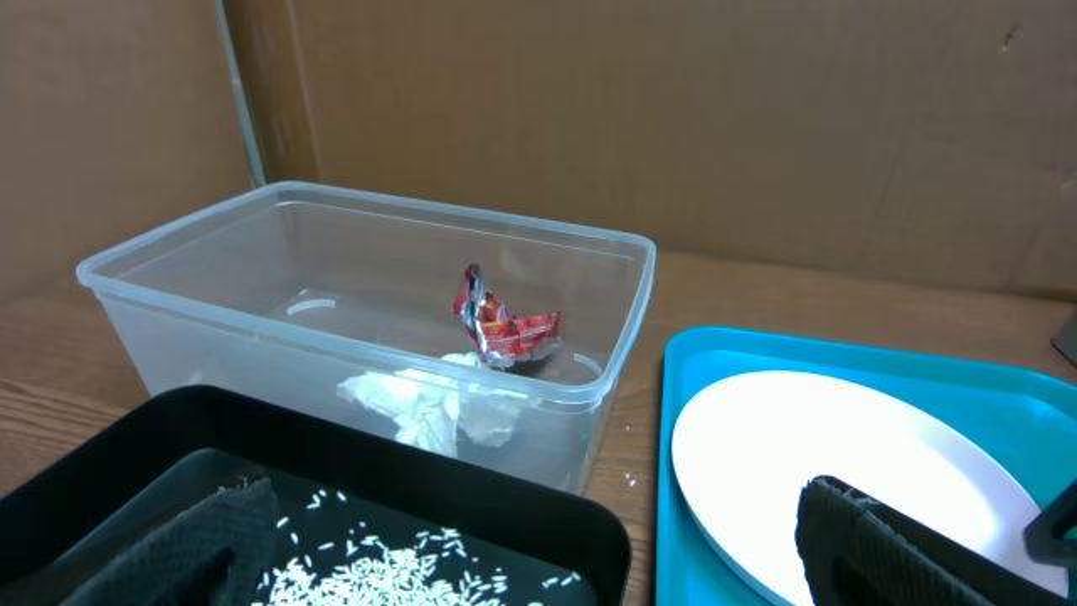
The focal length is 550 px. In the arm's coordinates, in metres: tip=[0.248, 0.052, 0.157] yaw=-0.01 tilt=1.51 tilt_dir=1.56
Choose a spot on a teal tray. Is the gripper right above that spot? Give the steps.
Teal tray: at (1000, 403)
Where the gripper would land: below the image
Error right in the image ≈ 0.344 m
Error up in the image ≈ 0.242 m
Image right, in the arm's axes = (cos(yaw), sin(yaw)) = (cos(-0.01), sin(-0.01)) = (1.000, -0.010)
Image up, in the arm's axes = (-sin(yaw), cos(yaw)) = (0.010, 1.000)
Move = error right * image right + error up * image up = 0.344 * (1.000, -0.010) + 0.242 * (0.010, 1.000) = (0.346, 0.239) m
New position = tip + move = (0.248, 0.052) + (0.346, 0.239) = (0.594, 0.291) m
Distance to move = sqrt(0.346^2 + 0.239^2) = 0.421 m
Lined up (within 0.02 m)? 0.421 >= 0.02, so no
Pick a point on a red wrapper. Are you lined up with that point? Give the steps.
Red wrapper: at (514, 339)
Where the gripper would land: below the image
Error right in the image ≈ -0.010 m
Error up in the image ≈ 0.223 m
Image right, in the arm's axes = (cos(yaw), sin(yaw)) = (cos(-0.01), sin(-0.01)) = (1.000, -0.010)
Image up, in the arm's axes = (-sin(yaw), cos(yaw)) = (0.010, 1.000)
Move = error right * image right + error up * image up = -0.010 * (1.000, -0.010) + 0.223 * (0.010, 1.000) = (-0.008, 0.223) m
New position = tip + move = (0.248, 0.052) + (-0.008, 0.223) = (0.240, 0.275) m
Distance to move = sqrt((-0.008)^2 + 0.223^2) = 0.223 m
Lined up (within 0.02 m)? 0.223 >= 0.02, so no
